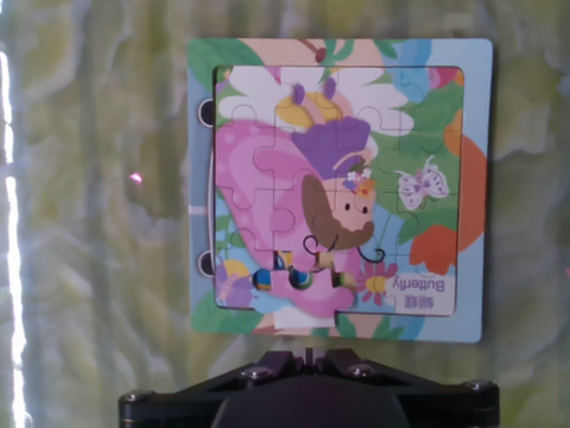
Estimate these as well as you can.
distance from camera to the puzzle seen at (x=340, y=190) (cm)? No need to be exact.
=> I'd estimate 27 cm.
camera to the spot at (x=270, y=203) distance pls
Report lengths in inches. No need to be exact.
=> Close to 11 in.
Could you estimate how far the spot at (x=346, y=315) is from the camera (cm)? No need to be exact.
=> Depth: 27 cm.
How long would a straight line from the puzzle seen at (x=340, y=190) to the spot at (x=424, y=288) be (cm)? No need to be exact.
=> Approximately 6 cm.
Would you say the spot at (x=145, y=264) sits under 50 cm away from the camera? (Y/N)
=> Y
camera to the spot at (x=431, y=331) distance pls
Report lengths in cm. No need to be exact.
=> Depth: 27 cm.
